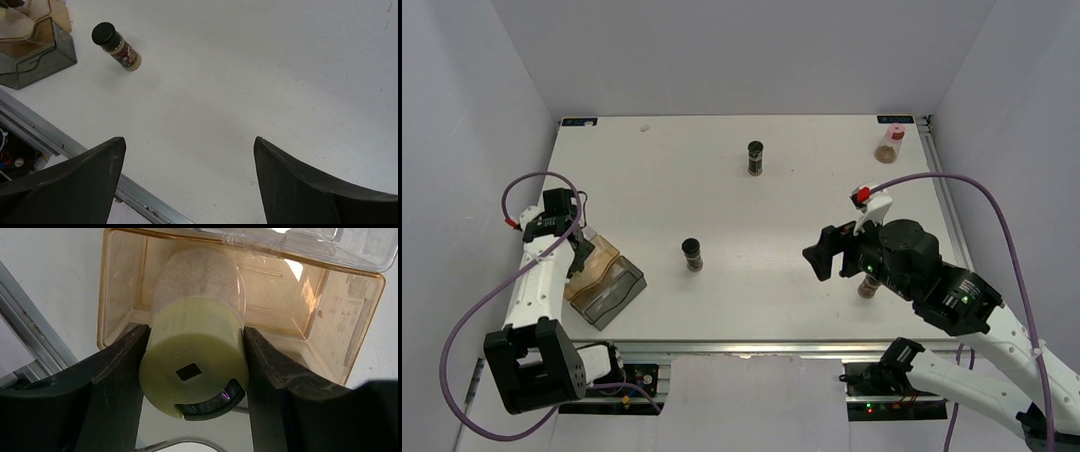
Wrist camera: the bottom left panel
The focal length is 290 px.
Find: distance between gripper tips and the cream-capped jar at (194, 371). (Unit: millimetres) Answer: 39
